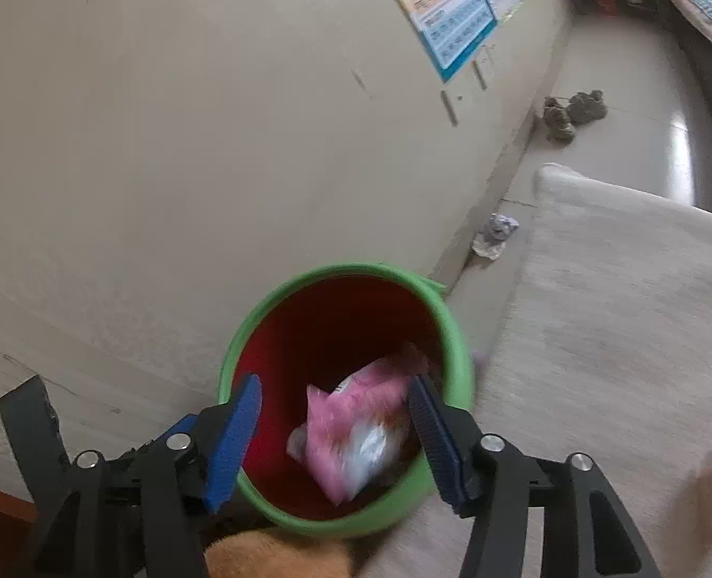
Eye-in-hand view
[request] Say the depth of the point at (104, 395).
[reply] 0.322 metres, roughly.
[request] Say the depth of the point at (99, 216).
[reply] 0.265 metres, roughly.
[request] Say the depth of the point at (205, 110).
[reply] 0.305 metres, roughly.
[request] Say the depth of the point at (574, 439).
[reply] 0.163 metres, roughly.
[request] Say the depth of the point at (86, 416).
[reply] 0.306 metres, roughly.
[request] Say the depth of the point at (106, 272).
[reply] 0.289 metres, roughly.
